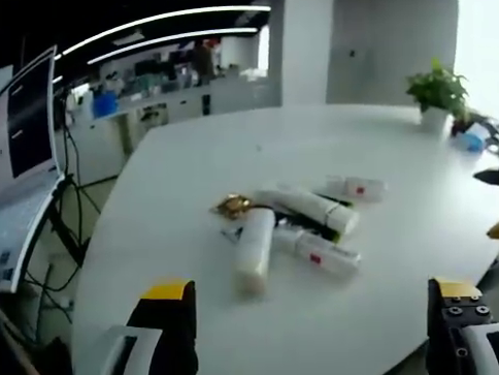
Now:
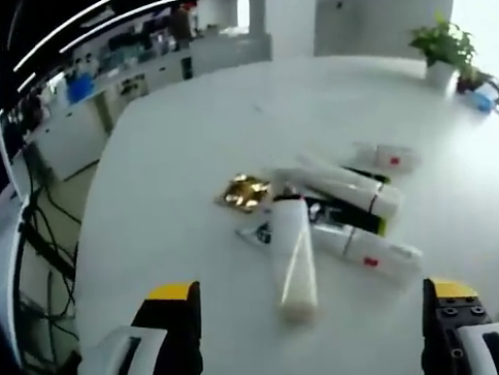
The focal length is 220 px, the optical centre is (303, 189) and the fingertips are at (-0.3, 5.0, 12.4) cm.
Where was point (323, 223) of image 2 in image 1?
[283, 229]
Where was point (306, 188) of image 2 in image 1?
[277, 205]
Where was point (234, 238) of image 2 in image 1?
[220, 236]
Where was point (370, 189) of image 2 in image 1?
[326, 208]
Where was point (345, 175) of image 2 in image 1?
[310, 197]
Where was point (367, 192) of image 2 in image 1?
[323, 210]
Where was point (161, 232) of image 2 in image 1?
[165, 228]
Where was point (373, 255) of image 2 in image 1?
[317, 253]
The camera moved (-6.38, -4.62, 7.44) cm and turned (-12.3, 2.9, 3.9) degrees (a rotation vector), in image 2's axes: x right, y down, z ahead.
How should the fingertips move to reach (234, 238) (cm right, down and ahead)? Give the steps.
Match in image 1: (220, 236)
Lens distortion: small
Corrected for the turn = (220, 236) rotated by (12.3, -2.9, -3.9) degrees = (211, 194)
Parallax in y = 194 - 238 = -44 px
Pixels from centre = 194 - 189 = 5 px
Depth = (focal length * move down - pixels from centre * move ahead) / parallax = (220 * (-4.62) - 5 * 7.44) / (-44) = (-1016.4 - 37.2) / (-44) = -1053.6 / (-44) = 23.9 cm
Right of the camera ~ -7.9 cm
Down from the camera ~ 5.6 cm
Offset = (right, down, depth) - fingertips = (-7.9, 5.6, 23.9) - (-0.3, 5.0, 12.4) = (-7.6, 0.6, 11.5) cm
If I closed now, would that point be between the fingertips? no
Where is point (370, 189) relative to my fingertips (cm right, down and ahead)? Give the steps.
Match in image 1: (326, 208)
Lens distortion: small
Corrected for the turn = (326, 208) rotated by (12.3, -2.9, -3.9) degrees = (314, 159)
Parallax in x = 314 - 370 = -56 px
Pixels from centre = 314 - 303 = 11 px
Depth = (focal length * move right - pixels from centre * move ahead) / parallax = (220 * (-6.38) - 11 * 7.44) / (-56) = (-1403.6 - 81.84) / (-56) = -1485.44 / (-56) = 26.5 cm
Right of the camera ~ 8.4 cm
Down from the camera ~ 0.0 cm
Offset = (right, down, depth) - fingertips = (8.4, 0.0, 26.5) - (-0.3, 5.0, 12.4) = (8.7, -5.0, 14.1) cm
If I closed now, would that point be between the fingertips? no
